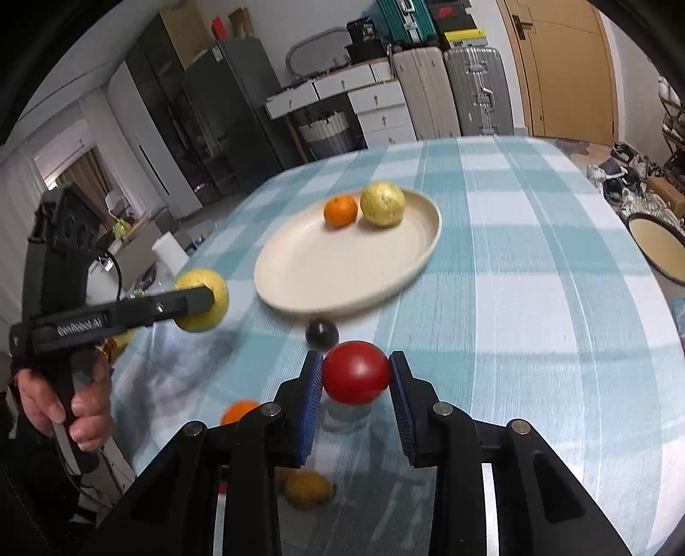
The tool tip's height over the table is 4 centimeters.
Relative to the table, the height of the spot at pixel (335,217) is 2 centimeters.
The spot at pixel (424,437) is 8 centimeters above the table.
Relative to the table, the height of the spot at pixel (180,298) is 9 centimeters.
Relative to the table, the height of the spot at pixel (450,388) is 0 centimeters.
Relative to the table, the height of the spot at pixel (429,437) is 8 centimeters.
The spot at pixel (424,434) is 8 centimeters above the table.
